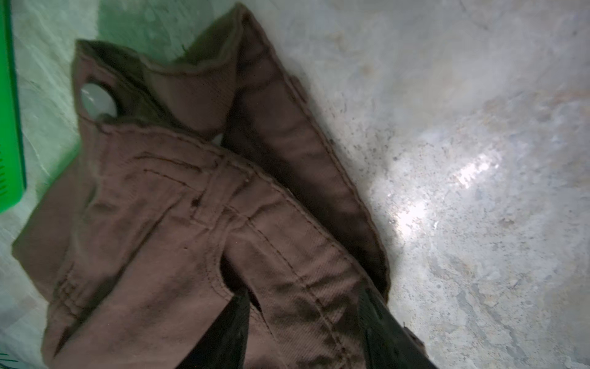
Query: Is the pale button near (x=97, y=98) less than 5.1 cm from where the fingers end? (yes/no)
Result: No.
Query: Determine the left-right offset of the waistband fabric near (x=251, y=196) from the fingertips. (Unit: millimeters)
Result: Left by 26 mm.
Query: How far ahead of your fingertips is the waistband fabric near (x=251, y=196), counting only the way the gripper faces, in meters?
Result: 0.033 m.
